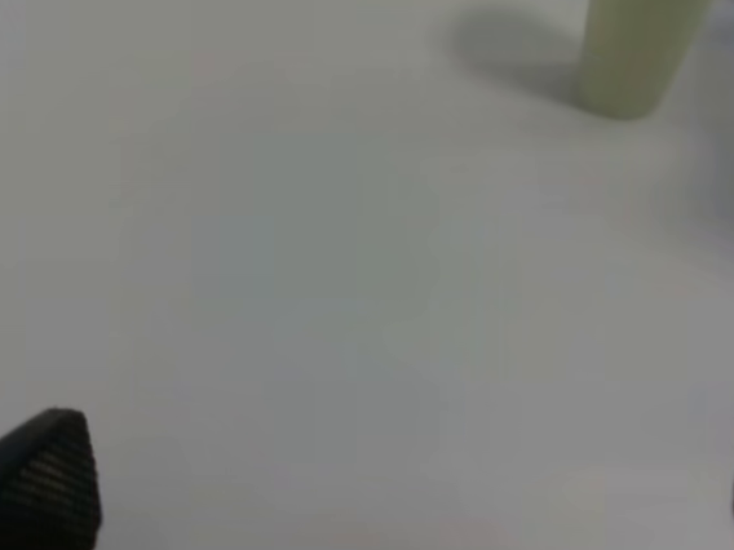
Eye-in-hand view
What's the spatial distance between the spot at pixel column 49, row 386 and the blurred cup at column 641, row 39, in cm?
31.7 cm
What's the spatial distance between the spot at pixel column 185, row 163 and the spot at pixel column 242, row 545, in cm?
21.2 cm
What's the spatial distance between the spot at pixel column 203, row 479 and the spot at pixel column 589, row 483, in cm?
15.6 cm
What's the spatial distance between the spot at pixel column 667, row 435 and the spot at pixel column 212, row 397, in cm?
19.4 cm
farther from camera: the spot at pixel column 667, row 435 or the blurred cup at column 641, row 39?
The blurred cup at column 641, row 39
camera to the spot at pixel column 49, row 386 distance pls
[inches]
13.5 in
